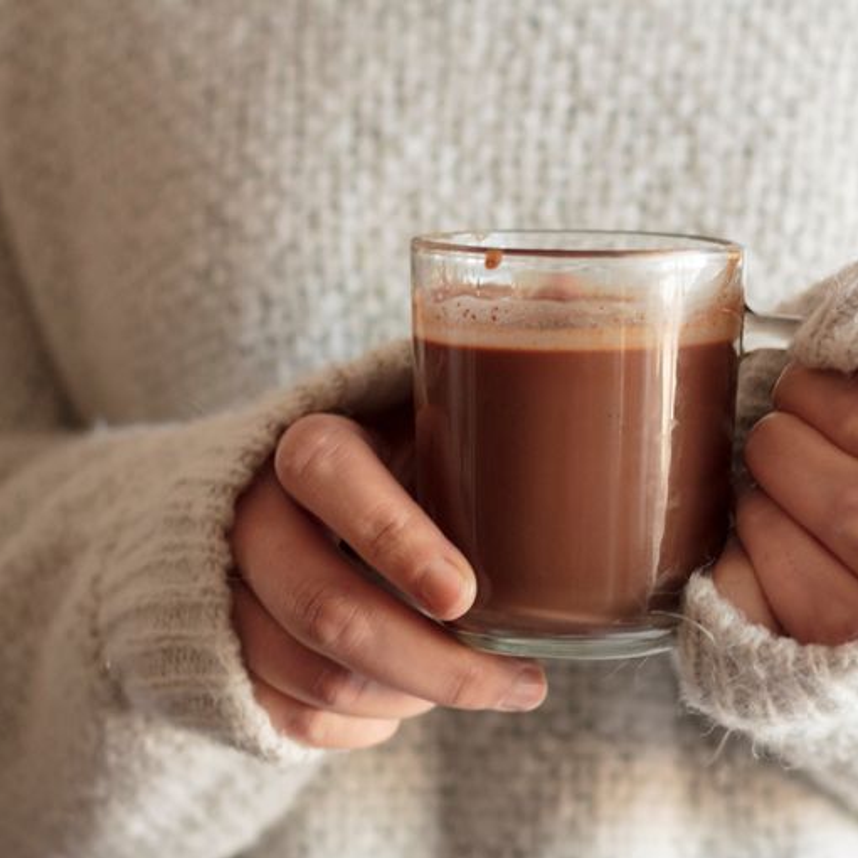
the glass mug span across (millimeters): 71
